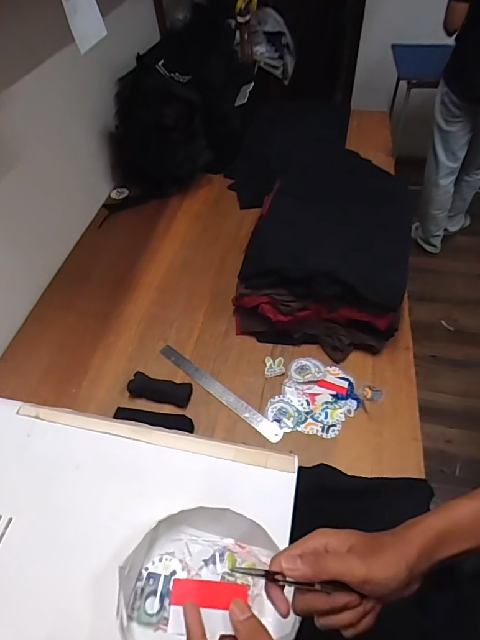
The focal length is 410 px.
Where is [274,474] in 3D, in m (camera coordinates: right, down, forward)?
(0.048, 0.213, 0.566)

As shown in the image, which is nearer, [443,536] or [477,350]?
[443,536]

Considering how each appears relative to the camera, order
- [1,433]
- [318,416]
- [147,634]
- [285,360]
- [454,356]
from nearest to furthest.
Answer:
[147,634]
[1,433]
[318,416]
[285,360]
[454,356]

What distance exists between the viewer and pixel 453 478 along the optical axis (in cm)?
145.6

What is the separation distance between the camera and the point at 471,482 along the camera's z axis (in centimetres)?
144.5

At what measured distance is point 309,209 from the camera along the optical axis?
1258mm

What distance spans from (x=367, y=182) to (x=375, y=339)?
54.0 cm

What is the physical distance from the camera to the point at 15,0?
63.2 cm

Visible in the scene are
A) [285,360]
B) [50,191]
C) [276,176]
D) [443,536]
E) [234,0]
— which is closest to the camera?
[443,536]

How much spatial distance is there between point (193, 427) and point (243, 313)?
0.872 ft

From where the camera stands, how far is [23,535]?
0.52 metres

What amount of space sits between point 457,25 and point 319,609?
2048mm

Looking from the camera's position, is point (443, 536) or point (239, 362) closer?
point (443, 536)

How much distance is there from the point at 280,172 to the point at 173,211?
326 mm

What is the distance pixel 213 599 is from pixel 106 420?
0.35 m

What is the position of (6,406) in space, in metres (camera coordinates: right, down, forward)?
(-0.366, 0.136, 0.642)

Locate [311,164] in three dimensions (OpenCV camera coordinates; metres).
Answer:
(0.191, -0.415, 1.098)

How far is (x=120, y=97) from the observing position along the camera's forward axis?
1.20 metres

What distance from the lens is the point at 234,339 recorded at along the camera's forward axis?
0.93 m

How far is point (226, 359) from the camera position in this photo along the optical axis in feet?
2.93

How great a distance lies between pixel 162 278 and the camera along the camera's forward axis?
1.04 metres

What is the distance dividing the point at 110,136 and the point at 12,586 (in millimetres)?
1189
